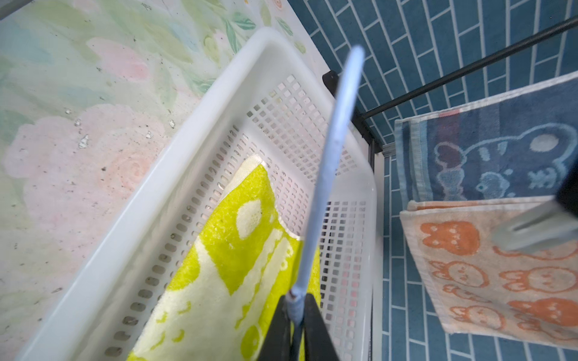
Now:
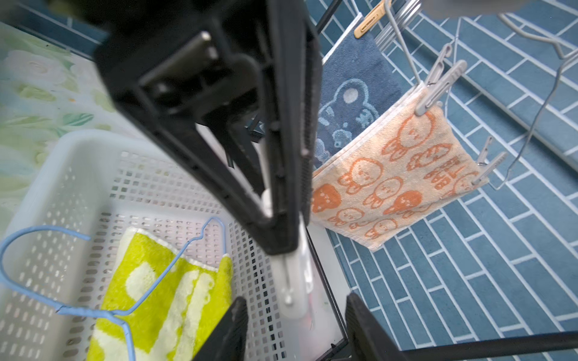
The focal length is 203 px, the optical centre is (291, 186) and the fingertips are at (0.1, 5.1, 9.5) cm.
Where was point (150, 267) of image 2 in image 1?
[259, 208]
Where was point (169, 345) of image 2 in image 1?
[247, 298]
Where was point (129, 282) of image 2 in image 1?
[240, 212]
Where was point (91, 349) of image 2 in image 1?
[189, 258]
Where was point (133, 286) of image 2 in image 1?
[242, 219]
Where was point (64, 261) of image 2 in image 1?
[204, 156]
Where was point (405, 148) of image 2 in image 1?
out of view
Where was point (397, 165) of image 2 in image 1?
out of view
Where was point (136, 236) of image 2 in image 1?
[259, 167]
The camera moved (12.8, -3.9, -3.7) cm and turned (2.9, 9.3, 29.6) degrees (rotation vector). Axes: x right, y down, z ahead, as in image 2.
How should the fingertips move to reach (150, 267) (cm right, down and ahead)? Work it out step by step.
Match in image 1: (259, 208)
Lens distortion: small
Corrected for the turn = (259, 208) rotated by (-2.9, -9.3, -29.6) degrees = (244, 241)
Parallax in x = 244 - 150 = 94 px
Pixels from centre = 244 - 291 = -47 px
Depth = (focal length × move right - pixels from centre × move ahead) / parallax = (203 × 12.8 - (-47) × (-3.7)) / 94 = (2598.4 - 173.9) / 94 = 2424.5 / 94 = 25.8 cm
Right of the camera ≈ -18.1 cm
Down from the camera ≈ 9.6 cm
Offset = (right, down, depth) - fingertips = (-18.1, 9.6, 25.8) - (0.1, 5.1, 9.5) = (-18.2, 4.5, 16.3) cm
If I closed now, would that point be between the fingertips? no
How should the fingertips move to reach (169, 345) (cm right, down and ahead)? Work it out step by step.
Match in image 1: (247, 298)
Lens distortion: small
Corrected for the turn = (247, 298) rotated by (-2.9, -9.3, -29.6) degrees = (279, 331)
Parallax in x = 279 - 169 = 110 px
Pixels from centre = 279 - 291 = -12 px
Depth = (focal length × move right - pixels from centre × move ahead) / parallax = (203 × 12.8 - (-12) × (-3.7)) / 110 = (2598.4 - 44.4) / 110 = 2554 / 110 = 23.2 cm
Right of the camera ≈ -14.0 cm
Down from the camera ≈ 16.9 cm
Offset = (right, down, depth) - fingertips = (-14.0, 16.9, 23.2) - (0.1, 5.1, 9.5) = (-14.1, 11.8, 13.7) cm
If I closed now, would that point be between the fingertips? no
